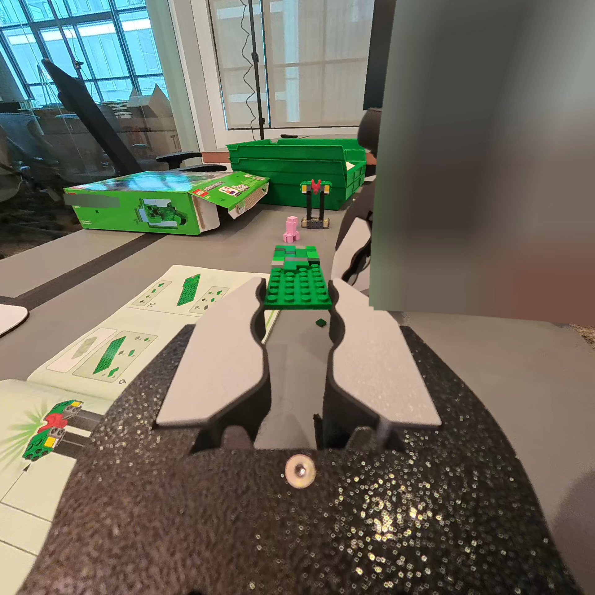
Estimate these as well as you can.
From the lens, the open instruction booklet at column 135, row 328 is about 25 cm away.
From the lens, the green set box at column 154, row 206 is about 44 cm away.
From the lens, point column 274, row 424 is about 17 cm away.
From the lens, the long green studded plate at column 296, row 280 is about 14 cm away.
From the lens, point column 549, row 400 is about 18 cm away.
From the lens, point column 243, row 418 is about 7 cm away.
